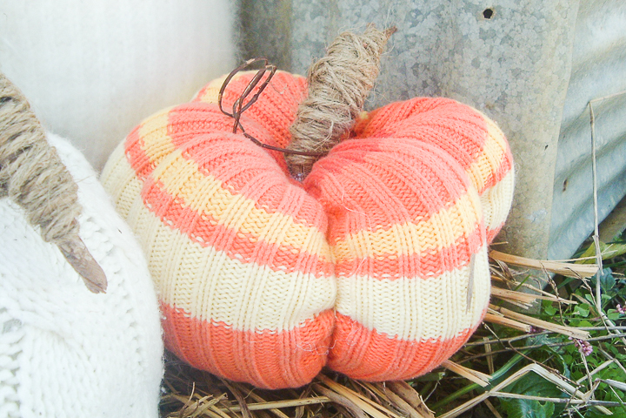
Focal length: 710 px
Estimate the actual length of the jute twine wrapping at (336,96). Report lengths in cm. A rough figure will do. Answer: Approximately 9 cm.
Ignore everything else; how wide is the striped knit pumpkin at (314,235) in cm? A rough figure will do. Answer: Approximately 18 cm.
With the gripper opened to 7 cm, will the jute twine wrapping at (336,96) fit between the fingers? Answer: Yes.
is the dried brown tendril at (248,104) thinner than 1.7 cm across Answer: No.
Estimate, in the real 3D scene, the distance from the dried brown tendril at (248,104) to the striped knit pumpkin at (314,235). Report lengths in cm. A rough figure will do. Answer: Approximately 9 cm.
